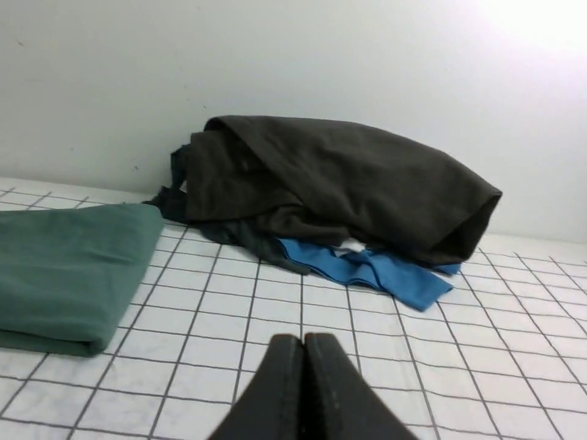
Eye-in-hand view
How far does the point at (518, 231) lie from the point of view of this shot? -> 31.5 in
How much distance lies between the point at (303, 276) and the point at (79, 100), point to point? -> 15.7 in
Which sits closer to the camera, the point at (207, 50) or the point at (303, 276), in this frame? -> The point at (303, 276)
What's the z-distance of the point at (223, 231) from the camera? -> 25.9 in
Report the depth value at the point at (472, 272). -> 26.3 in
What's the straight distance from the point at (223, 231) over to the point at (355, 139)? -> 7.7 in
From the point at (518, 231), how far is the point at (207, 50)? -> 19.6 in
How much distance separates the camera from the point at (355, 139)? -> 26.7 in
